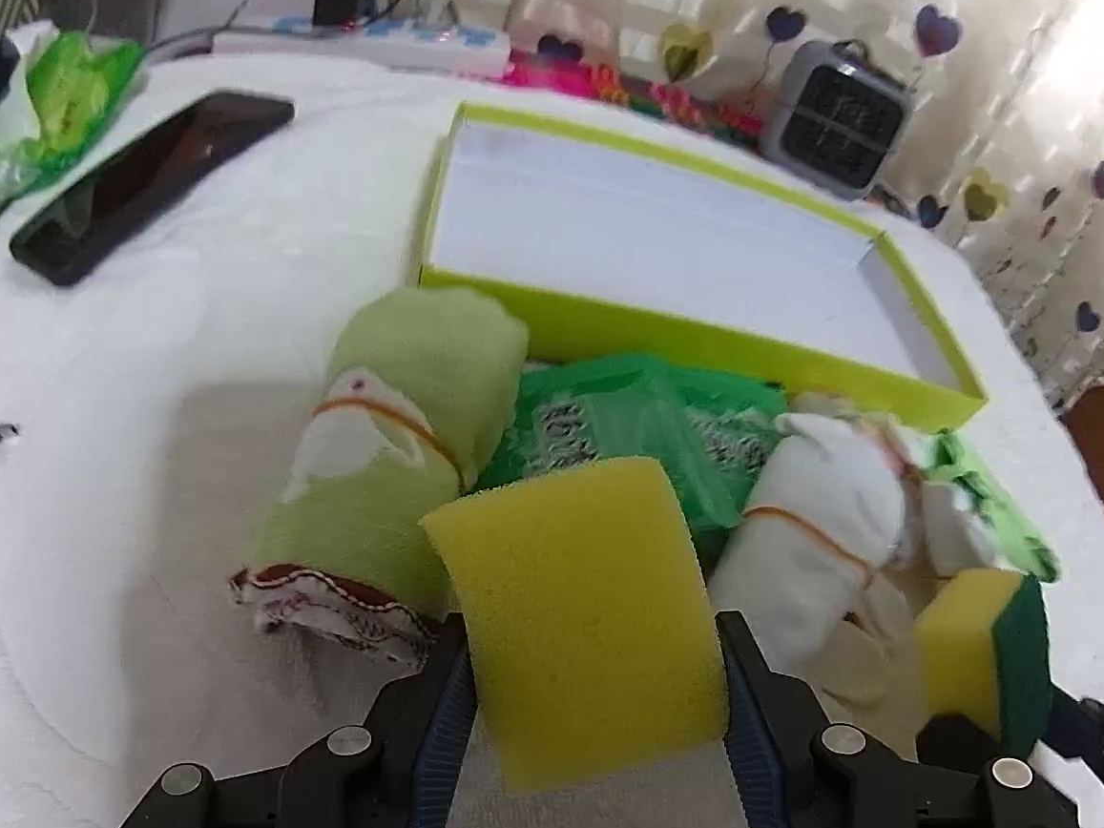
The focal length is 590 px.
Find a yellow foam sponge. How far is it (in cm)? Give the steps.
Position in the image: (584, 601)
Edges: (541, 476), (626, 767)
Size in the image = √((626 - 541)² + (767 - 476)²) = 303 px
Physical size ≈ 5.8 cm
Distance from the camera = focal length · physical size / size in the image = 590 · 5.8 / 303 = 11.3 cm
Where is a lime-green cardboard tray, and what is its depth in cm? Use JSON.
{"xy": [784, 348], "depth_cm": 21.1}
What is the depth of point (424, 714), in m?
0.08
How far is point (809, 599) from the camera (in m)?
0.15
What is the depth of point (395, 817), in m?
0.07
